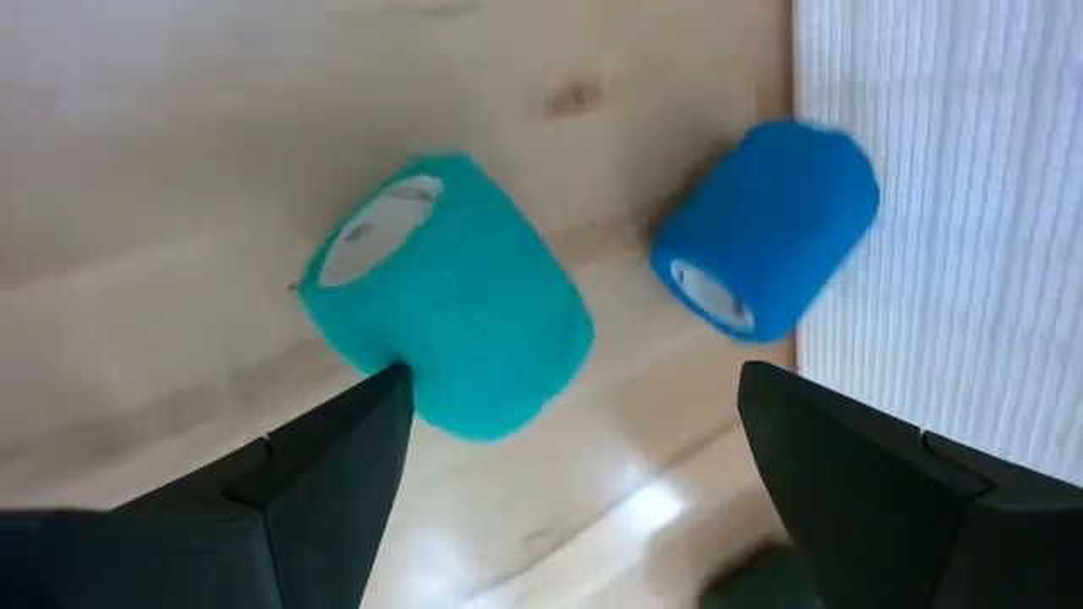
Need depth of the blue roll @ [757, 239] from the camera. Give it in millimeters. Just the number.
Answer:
146
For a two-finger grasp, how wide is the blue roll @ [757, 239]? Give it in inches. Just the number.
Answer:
1.7
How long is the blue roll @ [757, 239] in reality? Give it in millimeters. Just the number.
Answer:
65
